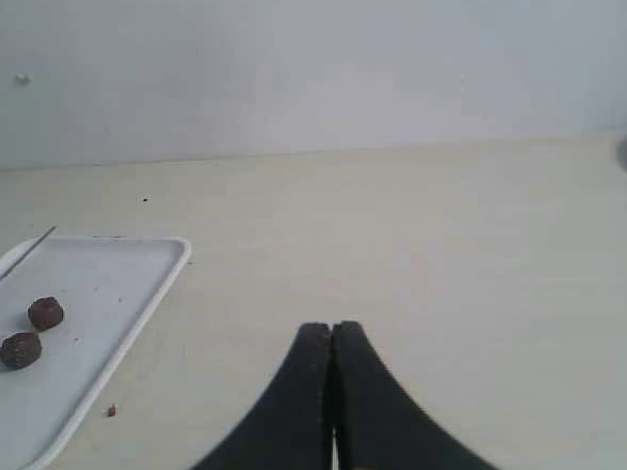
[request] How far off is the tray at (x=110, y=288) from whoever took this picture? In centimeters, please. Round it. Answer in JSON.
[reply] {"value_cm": 47}
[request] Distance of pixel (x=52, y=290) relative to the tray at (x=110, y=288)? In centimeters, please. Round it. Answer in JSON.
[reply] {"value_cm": 5}
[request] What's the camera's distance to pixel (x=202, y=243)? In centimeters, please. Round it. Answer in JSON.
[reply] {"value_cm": 52}
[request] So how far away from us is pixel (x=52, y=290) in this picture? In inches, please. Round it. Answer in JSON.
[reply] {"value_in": 19}
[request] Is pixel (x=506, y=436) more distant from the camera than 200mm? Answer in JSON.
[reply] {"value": true}
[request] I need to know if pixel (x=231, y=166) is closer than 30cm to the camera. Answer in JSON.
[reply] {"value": false}
